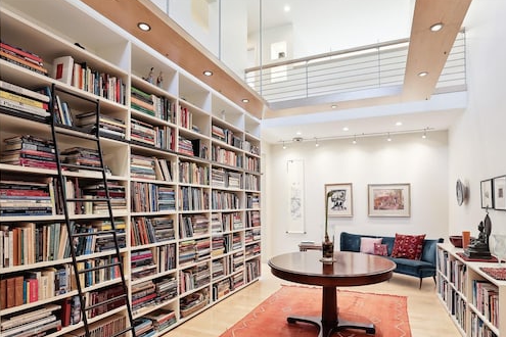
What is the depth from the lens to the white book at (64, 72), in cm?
221.9
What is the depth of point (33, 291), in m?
1.93
